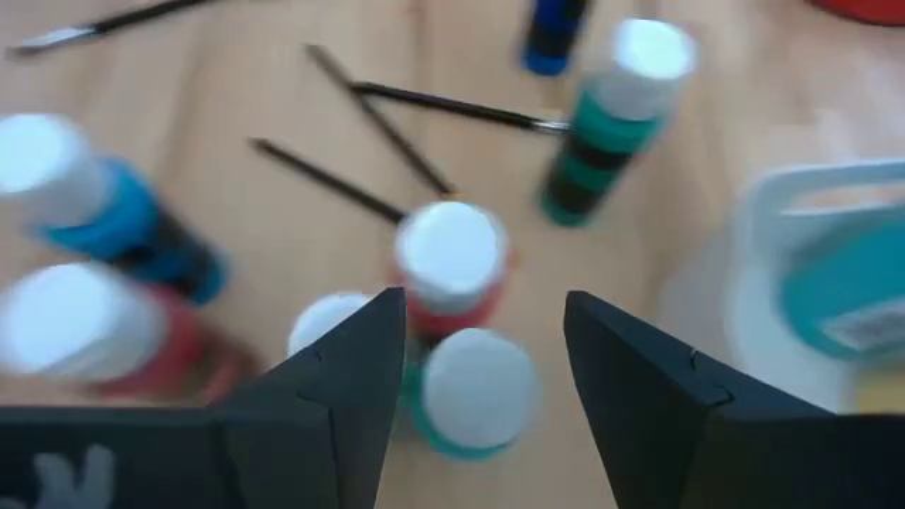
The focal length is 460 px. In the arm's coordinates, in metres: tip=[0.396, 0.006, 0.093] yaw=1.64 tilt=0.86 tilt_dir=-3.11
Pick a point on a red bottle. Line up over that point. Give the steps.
Red bottle: at (451, 269)
Where the gripper would land: (493, 335)
Gap right in the picture ~ -0.010 m
Gap up in the picture ~ 0.017 m
Picture right, in the arm's axes = (cos(yaw), sin(yaw)) = (cos(1.64), sin(1.64)) = (-0.069, 0.998)
Picture up, in the arm's axes = (-sin(yaw), cos(yaw)) = (-0.998, -0.069)
Move = gap right * picture right + gap up * picture up = -0.010 * (-0.069, 0.998) + 0.017 * (-0.998, -0.069) = (-0.016, -0.011) m
New position = tip + move = (0.396, 0.006) + (-0.016, -0.011) = (0.380, -0.005) m
Length of the move = sqrt((-0.016)**2 + (-0.011)**2) = 0.019 m
Lined up before the move (within 0.02 m)? 0.019 < 0.02, so yes
